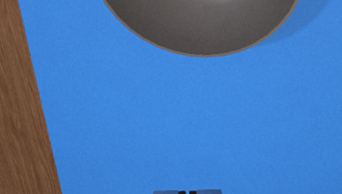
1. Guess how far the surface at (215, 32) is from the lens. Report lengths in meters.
0.448 meters.
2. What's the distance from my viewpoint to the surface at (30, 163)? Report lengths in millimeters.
1855 millimeters.
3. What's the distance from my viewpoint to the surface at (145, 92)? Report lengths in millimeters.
551 millimeters.
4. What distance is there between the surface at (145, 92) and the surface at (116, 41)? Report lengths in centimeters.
7.1 centimeters.
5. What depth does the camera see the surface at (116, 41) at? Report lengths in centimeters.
51.3 centimeters.
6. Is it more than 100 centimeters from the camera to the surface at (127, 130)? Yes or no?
No.
